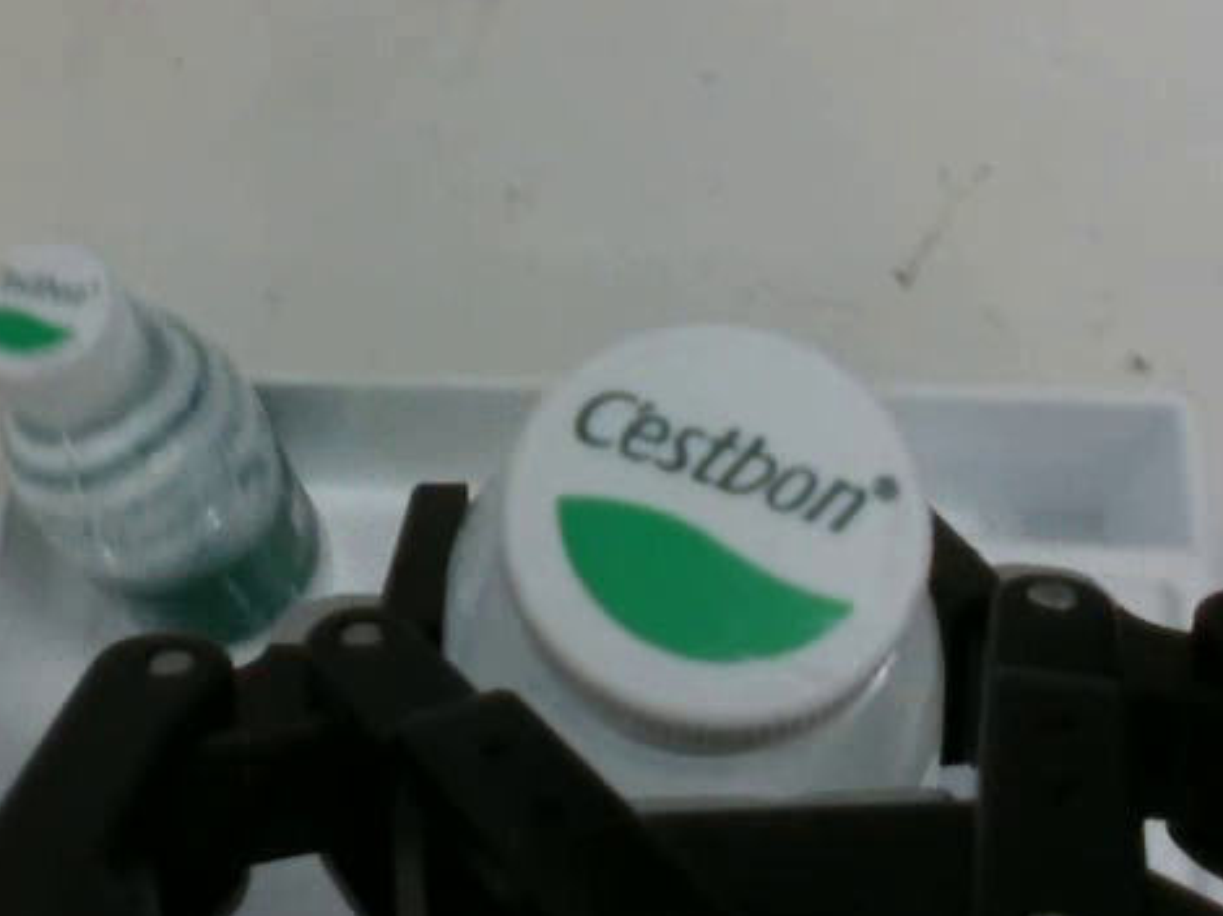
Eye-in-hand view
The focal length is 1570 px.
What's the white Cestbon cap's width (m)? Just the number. 0.040
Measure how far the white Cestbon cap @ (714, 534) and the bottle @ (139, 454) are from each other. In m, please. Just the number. 0.209
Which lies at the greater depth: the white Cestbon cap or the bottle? bottle
